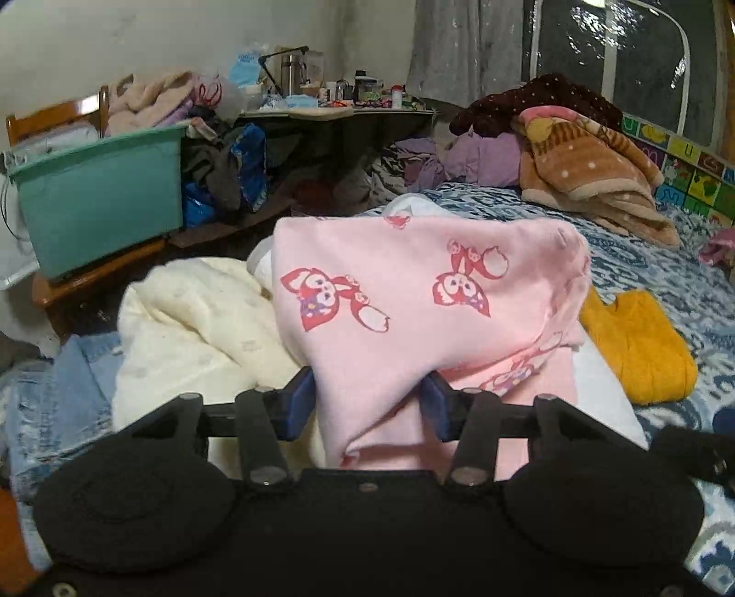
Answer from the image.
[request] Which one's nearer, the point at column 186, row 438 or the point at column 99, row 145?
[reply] the point at column 186, row 438
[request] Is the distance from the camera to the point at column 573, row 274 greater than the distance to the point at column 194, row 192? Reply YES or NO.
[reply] NO
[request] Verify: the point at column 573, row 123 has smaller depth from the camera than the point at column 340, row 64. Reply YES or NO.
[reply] YES
